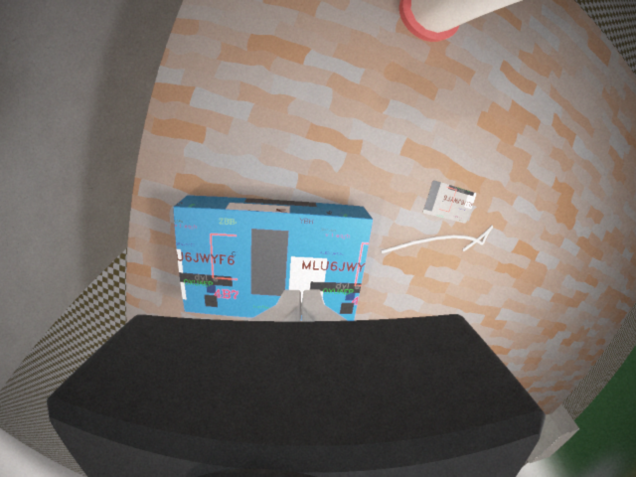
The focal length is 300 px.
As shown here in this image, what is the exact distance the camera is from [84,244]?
27.00 inches

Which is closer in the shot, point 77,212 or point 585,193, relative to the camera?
point 585,193

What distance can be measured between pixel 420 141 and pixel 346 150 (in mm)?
112

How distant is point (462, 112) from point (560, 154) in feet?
0.795

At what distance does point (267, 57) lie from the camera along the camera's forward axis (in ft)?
1.150

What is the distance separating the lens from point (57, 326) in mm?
1342

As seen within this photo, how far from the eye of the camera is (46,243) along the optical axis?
0.498m

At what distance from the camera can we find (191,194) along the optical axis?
415mm

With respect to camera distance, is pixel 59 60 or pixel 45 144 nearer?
pixel 59 60

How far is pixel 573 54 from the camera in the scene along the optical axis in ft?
1.154

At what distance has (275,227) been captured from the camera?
1.256 feet

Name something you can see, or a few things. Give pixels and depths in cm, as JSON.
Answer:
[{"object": "box", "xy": [268, 252], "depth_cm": 39.6}, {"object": "card", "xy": [449, 202], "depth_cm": 44.9}]

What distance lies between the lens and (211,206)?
1.231 ft

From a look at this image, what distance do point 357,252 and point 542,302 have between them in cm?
50.9

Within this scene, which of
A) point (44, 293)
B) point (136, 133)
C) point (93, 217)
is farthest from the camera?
point (136, 133)

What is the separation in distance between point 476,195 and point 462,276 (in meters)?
0.152

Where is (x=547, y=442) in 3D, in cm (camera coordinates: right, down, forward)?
(173.6, 154.5, 147.1)

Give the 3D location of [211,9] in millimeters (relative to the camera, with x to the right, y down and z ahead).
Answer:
(-145, -311, 314)
